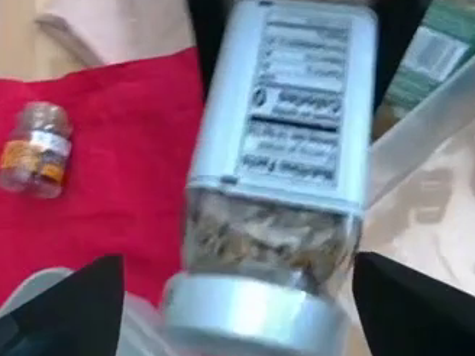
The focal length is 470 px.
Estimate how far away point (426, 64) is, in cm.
24.1
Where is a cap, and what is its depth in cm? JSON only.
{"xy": [252, 323], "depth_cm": 9.4}
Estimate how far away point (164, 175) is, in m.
0.306
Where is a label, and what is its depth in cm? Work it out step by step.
Location: (291, 136)
Edge pixels: (253, 88), (342, 103)
Size in the image = √((342 − 253)² + (103 − 88)²) = 90 px
True size ≈ 2.2 cm
Depth = focal length × true size ÷ size in the image = 470 × 2.2 ÷ 90 = 11.5 cm
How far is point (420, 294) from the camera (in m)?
0.081
